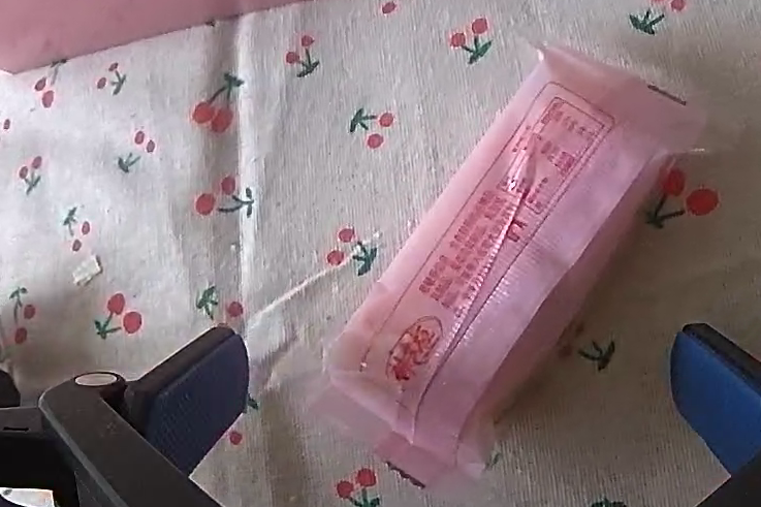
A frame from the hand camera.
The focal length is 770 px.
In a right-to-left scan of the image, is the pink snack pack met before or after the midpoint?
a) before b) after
a) before
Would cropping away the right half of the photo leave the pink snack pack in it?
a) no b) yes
a) no
